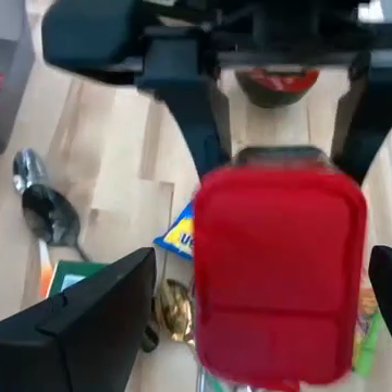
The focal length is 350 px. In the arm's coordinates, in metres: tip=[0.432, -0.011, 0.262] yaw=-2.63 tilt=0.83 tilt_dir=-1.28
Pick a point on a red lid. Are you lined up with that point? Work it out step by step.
Red lid: at (279, 271)
Going straight down, the gripper lands at: (265, 261)
Offset right in the image ≈ 0.001 m
Offset up in the image ≈ -0.005 m
Image right, in the arm's axes = (cos(yaw), sin(yaw)) = (cos(-2.63), sin(-2.63)) = (-0.872, -0.490)
Image up, in the arm's axes = (-sin(yaw), cos(yaw)) = (0.490, -0.872)
Move = offset right × image right + offset up × image up = 0.001 × (-0.872, -0.490) + (-0.005) × (0.490, -0.872) = (-0.003, 0.004) m
Goal = tip + move = (0.432, -0.011) + (-0.003, 0.004) = (0.429, -0.007) m
Distance to move = √((-0.003)² + 0.004²) = 0.005 m
Lined up (within 0.02 m)? 0.005 < 0.02, so yes
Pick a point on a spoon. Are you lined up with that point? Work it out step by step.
Spoon: at (45, 207)
Going straight down, the gripper lands at: (265, 261)
Offset right in the image ≈ -0.143 m
Offset up in the image ≈ 0.113 m
Image right, in the arm's axes = (cos(yaw), sin(yaw)) = (cos(-2.63), sin(-2.63)) = (-0.872, -0.490)
Image up, in the arm's axes = (-sin(yaw), cos(yaw)) = (0.490, -0.872)
Move = offset right × image right + offset up × image up = -0.143 × (-0.872, -0.490) + 0.113 × (0.490, -0.872) = (0.180, -0.028) m
Goal = tip + move = (0.432, -0.011) + (0.180, -0.028) = (0.612, -0.039) m
Distance to move = √(0.180² + (-0.028)²) = 0.182 m
Lined up (within 0.02 m)? 0.182 ≥ 0.02, so no
